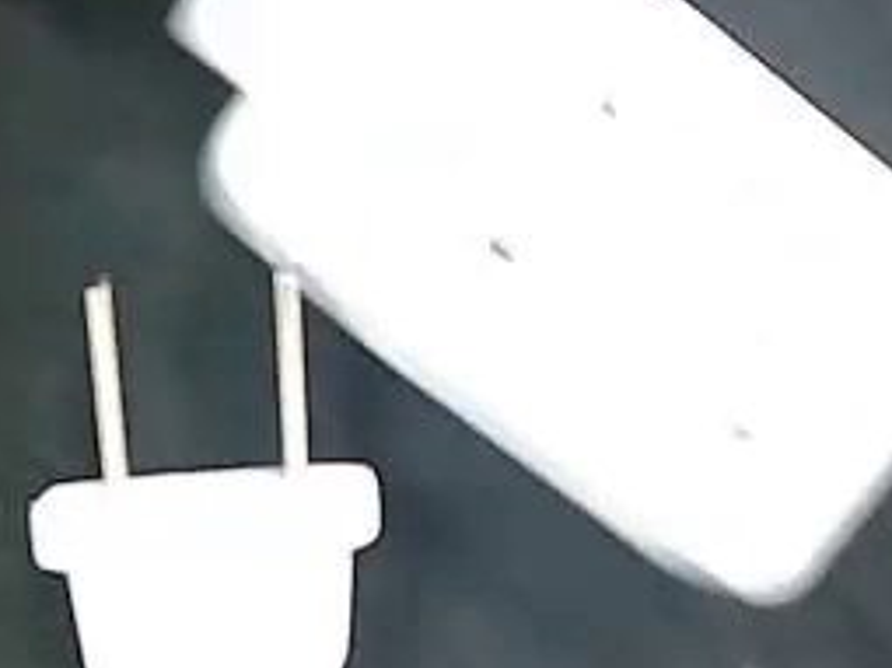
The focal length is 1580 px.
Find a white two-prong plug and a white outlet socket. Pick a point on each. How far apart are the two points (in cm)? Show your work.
White two-prong plug: pixel (208, 589), depth ≈ 11.3 cm
White outlet socket: pixel (610, 222), depth ≈ 10.5 cm
Offset in the image plane ≈ 3.7 cm
Depth offset = 11.3 − 10.5 = 0.8 cm
Straight-line distance = √(offset in the image plane² + depth offset²) = √(3.7² + 0.8²) = 3.8 cm
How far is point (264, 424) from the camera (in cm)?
12.4
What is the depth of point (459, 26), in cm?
10.2
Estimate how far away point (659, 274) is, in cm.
10.5
